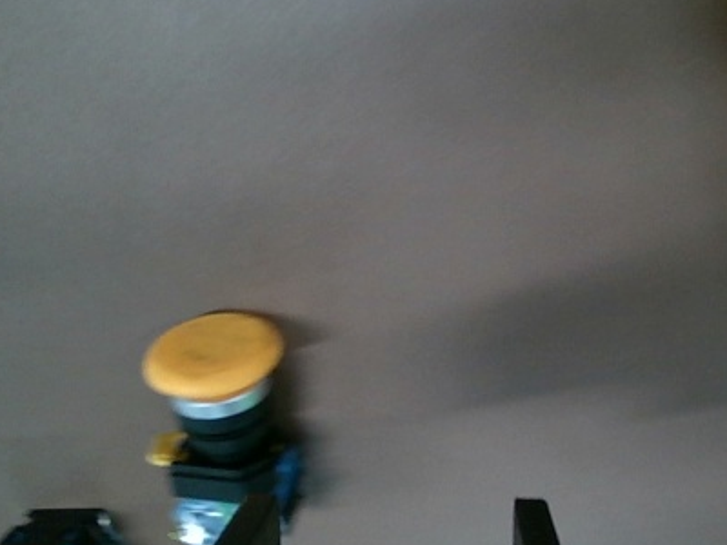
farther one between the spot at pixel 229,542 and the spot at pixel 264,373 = spot at pixel 264,373
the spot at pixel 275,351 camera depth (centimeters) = 21.4
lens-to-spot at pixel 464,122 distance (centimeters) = 18.7
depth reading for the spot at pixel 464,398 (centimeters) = 22.6
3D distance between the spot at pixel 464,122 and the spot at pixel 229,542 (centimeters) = 11.7
